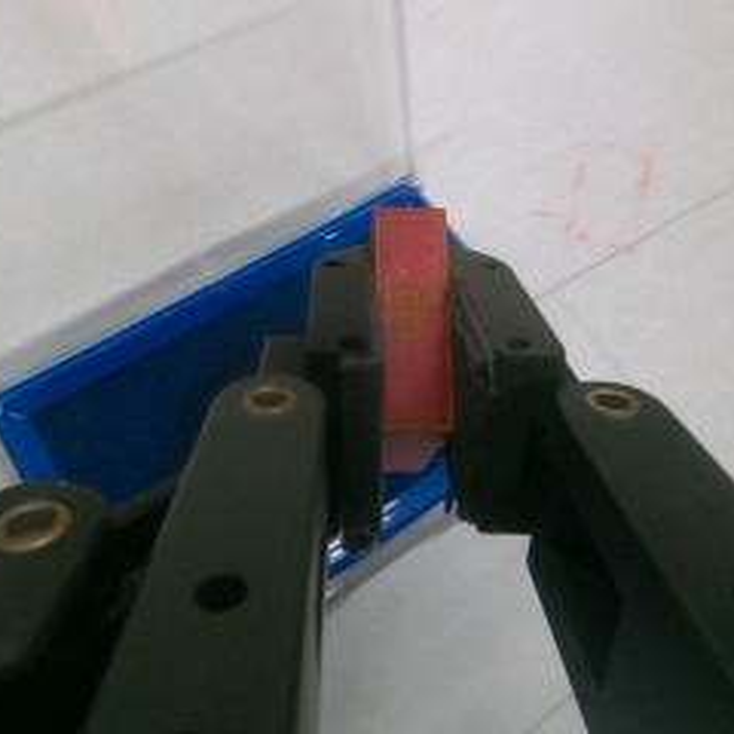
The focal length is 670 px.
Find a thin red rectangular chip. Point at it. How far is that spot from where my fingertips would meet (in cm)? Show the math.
Where the fingertips would meet: pixel (387, 338), depth ~ 10.8 cm
Thin red rectangular chip: pixel (414, 325), depth ~ 10.5 cm
Ahead = object depth - fingertip depth = 10.5 - 10.8 = -0.3 cm
Right of the fingertips ~ 0.4 cm
Down from the fingertips ~ -0.2 cm
Distance = sqrt(ahead**2 + right**2 + down**2) = sqrt((-0.3)**2 + 0.4**2 + (-0.2)**2) = 0.5 cm
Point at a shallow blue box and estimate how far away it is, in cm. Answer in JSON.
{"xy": [172, 380], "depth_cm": 17.1}
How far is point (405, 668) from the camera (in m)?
0.162
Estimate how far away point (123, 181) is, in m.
0.210
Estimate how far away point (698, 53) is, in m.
0.258
